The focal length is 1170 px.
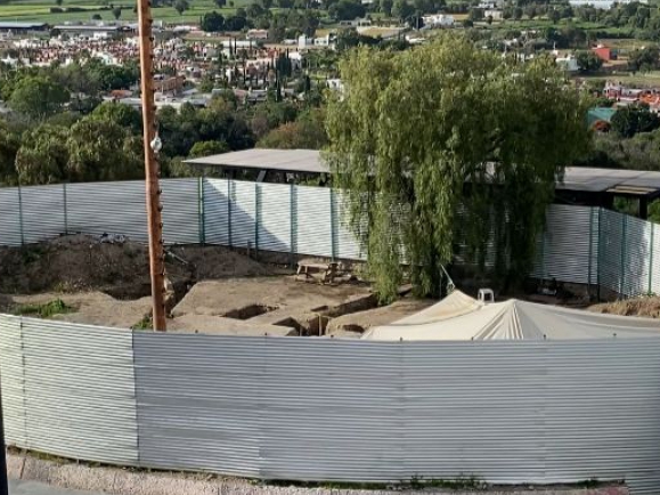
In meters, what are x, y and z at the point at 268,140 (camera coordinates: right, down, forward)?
(-3.02, -5.22, 57.04)

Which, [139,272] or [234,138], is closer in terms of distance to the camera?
[139,272]

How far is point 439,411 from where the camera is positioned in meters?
14.7

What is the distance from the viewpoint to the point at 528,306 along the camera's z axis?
56.4 feet

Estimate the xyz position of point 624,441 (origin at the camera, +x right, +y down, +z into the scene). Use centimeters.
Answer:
(374, 248, 1494)

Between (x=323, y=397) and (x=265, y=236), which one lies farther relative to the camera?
(x=265, y=236)

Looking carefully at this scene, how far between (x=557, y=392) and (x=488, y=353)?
3.39 ft

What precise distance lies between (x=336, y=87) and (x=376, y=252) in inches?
177

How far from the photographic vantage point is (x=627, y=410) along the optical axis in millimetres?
14873

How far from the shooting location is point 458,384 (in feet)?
48.2

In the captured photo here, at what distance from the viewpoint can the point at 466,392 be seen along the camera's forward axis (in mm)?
14691

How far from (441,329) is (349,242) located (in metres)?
10.9

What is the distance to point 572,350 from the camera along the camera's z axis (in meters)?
14.6

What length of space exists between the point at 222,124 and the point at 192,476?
190 ft

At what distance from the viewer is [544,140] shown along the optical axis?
25.6 meters

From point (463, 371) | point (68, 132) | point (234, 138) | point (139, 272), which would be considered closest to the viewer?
point (463, 371)

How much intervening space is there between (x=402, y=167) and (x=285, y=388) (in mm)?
11741

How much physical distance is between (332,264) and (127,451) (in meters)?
13.4

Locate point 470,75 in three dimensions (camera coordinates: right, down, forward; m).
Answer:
(3.11, -3.81, 25.91)

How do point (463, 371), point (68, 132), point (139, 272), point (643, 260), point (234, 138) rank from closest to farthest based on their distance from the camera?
point (463, 371) → point (643, 260) → point (139, 272) → point (68, 132) → point (234, 138)

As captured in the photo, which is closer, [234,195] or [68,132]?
[234,195]

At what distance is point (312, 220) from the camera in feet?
95.3

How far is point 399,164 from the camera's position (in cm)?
2565
